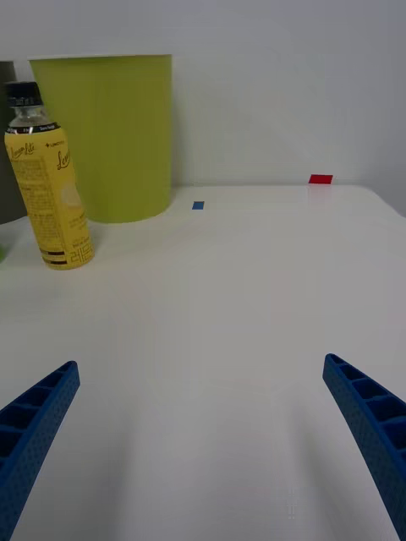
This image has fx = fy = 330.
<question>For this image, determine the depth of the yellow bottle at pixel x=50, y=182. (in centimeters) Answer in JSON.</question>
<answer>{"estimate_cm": 36.0}</answer>
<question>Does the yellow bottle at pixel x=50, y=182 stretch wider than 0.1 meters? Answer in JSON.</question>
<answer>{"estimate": false}</answer>
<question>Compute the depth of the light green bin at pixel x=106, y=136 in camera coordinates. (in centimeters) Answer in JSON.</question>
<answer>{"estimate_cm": 45.7}</answer>
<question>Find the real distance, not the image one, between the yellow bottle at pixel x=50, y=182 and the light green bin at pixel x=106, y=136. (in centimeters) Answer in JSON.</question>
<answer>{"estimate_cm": 13.5}</answer>
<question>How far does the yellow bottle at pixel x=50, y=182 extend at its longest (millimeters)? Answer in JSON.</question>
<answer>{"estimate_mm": 205}</answer>
